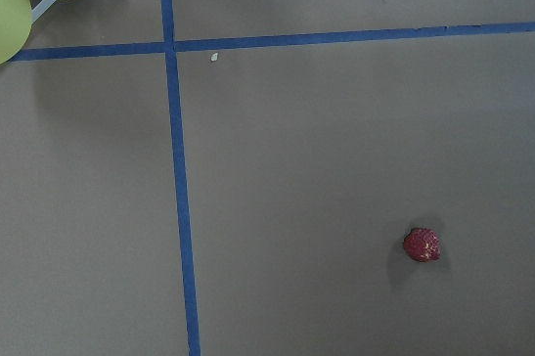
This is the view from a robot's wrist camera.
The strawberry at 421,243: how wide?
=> 3.0 cm.
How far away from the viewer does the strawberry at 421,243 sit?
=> 39.7 cm.
